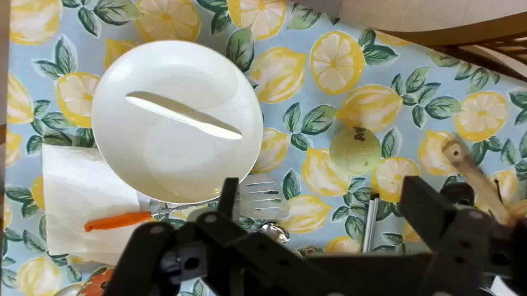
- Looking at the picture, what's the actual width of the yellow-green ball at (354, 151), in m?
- About 0.068m
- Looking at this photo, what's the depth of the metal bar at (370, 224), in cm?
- About 48.0cm
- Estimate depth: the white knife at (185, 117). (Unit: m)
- About 0.413m
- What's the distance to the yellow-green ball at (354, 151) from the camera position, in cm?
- About 41.2cm
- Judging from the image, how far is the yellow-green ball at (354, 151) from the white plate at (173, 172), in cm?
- About 26.1cm
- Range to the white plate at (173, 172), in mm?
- About 445mm
